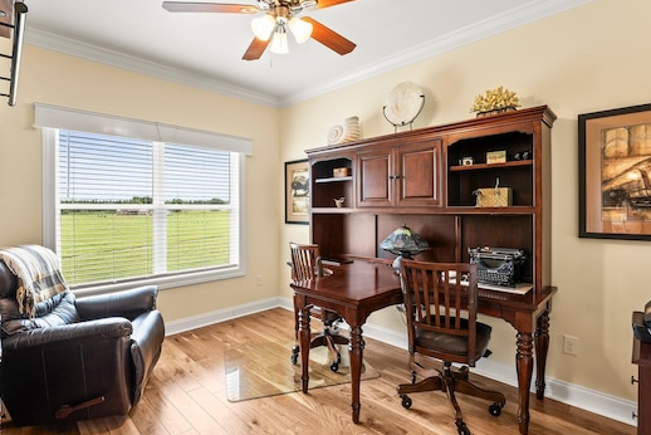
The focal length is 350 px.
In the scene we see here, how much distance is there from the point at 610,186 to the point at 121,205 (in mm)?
3883

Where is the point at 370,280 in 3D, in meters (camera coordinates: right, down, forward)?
(0.33, 0.48, 2.67)

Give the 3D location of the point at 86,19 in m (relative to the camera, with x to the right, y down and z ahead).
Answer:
(-1.82, -1.50, 2.55)

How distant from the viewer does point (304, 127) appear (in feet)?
13.9

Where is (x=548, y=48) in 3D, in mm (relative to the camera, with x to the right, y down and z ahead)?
(1555, -1184, 2474)

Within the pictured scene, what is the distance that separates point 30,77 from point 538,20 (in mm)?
3896

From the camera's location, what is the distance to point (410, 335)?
2.23 meters

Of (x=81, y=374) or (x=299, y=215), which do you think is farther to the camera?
(x=299, y=215)

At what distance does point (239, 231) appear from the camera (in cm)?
417

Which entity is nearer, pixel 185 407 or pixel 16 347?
pixel 16 347

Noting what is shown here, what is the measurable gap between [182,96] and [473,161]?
2910mm

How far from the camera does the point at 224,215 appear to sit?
4.10 m

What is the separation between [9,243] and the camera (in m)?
2.63

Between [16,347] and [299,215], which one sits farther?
[299,215]

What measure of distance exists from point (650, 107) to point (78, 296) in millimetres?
4376

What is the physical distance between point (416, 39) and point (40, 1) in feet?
9.25

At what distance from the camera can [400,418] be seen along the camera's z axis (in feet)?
7.32

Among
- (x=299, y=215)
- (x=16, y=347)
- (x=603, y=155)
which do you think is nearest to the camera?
(x=16, y=347)

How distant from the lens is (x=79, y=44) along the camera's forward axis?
2.88 m

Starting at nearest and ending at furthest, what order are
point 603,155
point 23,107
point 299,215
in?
point 603,155 → point 23,107 → point 299,215

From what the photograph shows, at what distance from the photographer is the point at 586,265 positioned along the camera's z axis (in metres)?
2.36

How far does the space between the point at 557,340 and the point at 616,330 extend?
1.12 ft

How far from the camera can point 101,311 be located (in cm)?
255
